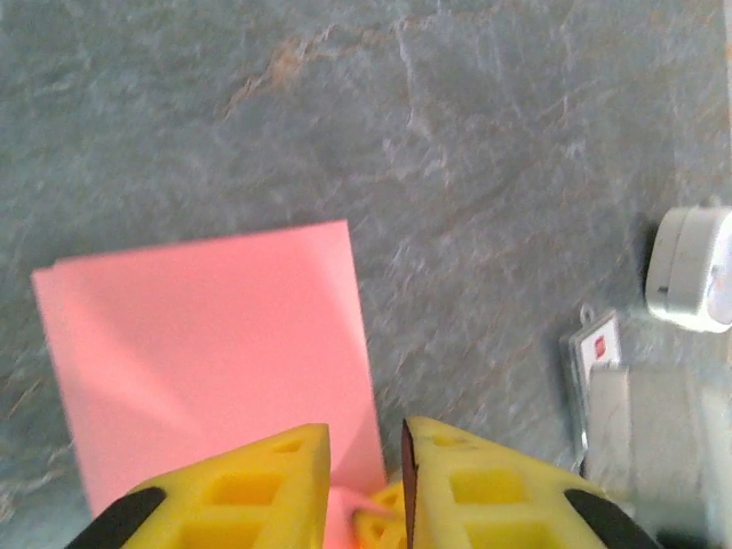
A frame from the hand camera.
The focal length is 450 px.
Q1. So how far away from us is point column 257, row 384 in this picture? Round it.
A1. In camera coordinates, point column 257, row 384 has a depth of 0.15 m.

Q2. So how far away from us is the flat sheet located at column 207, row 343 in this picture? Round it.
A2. In camera coordinates, the flat sheet located at column 207, row 343 has a depth of 0.14 m.

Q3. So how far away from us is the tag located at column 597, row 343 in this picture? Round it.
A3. In camera coordinates, the tag located at column 597, row 343 has a depth of 0.28 m.

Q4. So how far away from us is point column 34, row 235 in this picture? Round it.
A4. In camera coordinates, point column 34, row 235 has a depth of 0.12 m.

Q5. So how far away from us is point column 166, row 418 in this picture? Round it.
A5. In camera coordinates, point column 166, row 418 has a depth of 0.14 m.

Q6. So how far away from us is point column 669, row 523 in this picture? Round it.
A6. In camera coordinates, point column 669, row 523 has a depth of 0.09 m.

